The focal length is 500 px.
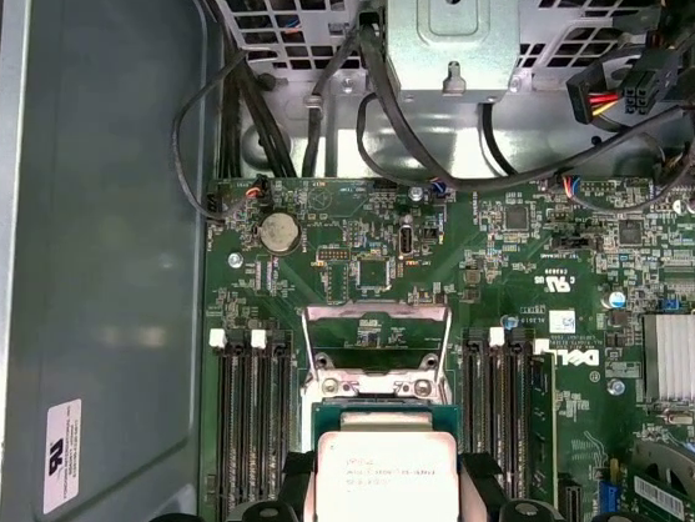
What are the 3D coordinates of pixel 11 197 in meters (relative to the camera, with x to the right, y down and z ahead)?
(-0.077, -0.014, 0.114)

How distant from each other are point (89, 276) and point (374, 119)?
17.7 cm

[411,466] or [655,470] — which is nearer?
[411,466]

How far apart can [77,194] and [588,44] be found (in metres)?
0.239

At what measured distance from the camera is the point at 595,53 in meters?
0.252

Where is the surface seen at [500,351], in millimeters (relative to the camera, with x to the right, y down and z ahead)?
(77, 45, 244)

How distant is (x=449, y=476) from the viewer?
5.52 inches

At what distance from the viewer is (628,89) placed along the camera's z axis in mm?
172

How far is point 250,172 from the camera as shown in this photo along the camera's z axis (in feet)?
0.928

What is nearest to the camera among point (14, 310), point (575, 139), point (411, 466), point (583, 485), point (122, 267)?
point (14, 310)

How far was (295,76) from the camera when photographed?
283mm

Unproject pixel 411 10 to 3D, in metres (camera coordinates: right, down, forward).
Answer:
(0.024, -0.092, 0.184)

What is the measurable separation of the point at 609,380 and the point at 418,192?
5.33 inches

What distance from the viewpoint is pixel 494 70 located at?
180mm

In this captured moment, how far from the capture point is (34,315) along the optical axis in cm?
12.5

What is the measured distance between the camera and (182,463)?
23.4cm

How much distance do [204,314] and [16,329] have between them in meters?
0.146

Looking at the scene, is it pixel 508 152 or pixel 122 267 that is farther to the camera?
pixel 508 152

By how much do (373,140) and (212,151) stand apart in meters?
0.090

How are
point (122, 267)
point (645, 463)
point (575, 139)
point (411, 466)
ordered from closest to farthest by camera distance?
point (411, 466) → point (122, 267) → point (645, 463) → point (575, 139)

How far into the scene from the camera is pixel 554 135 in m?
0.271

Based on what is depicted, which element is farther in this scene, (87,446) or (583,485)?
(583,485)

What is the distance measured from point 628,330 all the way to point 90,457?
244 millimetres
